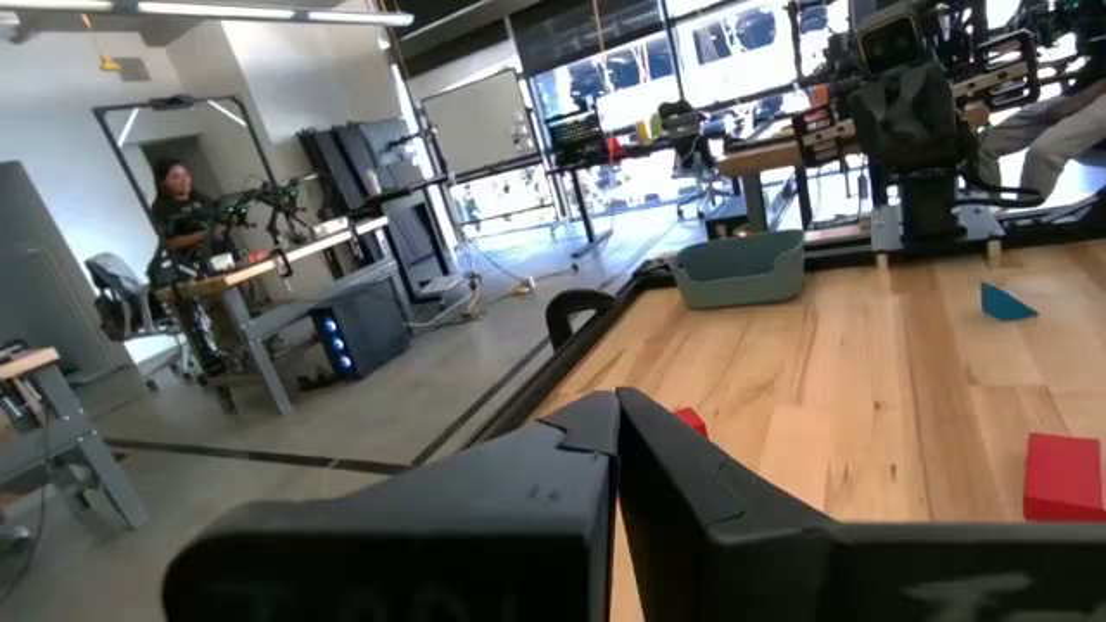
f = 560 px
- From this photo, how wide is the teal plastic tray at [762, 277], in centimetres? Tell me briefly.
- In reality, the teal plastic tray at [762, 277] is 14.3 cm wide.
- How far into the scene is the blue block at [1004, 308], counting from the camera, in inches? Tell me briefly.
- The blue block at [1004, 308] is at a depth of 18.8 in.
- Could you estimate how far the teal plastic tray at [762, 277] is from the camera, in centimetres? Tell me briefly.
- The distance between the lens and the teal plastic tray at [762, 277] is 63.2 cm.
